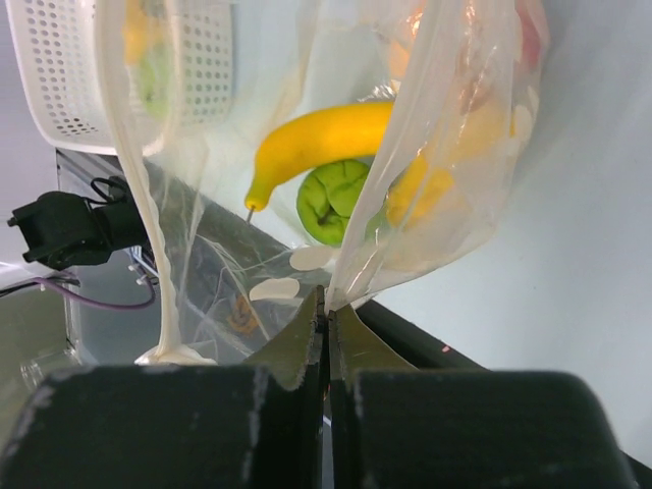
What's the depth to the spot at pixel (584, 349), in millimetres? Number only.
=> 275
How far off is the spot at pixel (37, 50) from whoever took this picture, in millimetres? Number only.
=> 541
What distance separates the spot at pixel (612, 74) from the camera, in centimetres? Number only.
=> 23.5
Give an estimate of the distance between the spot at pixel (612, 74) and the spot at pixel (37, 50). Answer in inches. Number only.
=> 25.8
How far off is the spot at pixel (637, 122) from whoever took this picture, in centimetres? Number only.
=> 23.3
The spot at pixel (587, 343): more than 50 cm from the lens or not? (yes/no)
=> No
